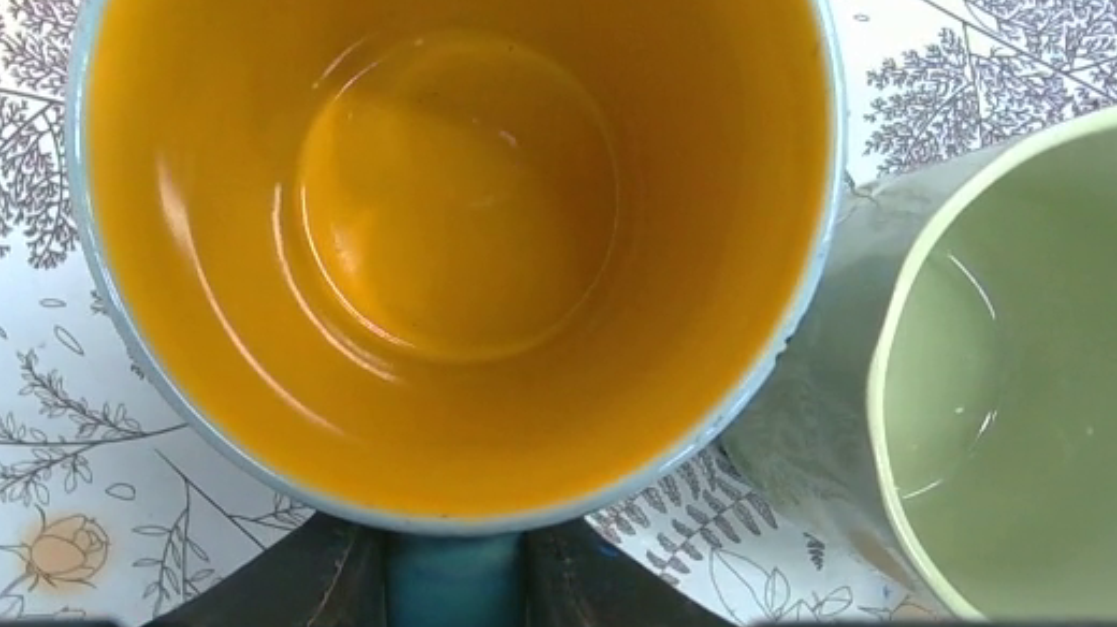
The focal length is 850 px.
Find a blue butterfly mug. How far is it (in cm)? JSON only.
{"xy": [462, 179], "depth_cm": 13.9}
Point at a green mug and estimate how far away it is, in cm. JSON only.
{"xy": [1038, 394], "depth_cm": 19.2}
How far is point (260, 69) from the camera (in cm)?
11.6
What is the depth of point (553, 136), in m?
0.136
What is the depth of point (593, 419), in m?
0.108
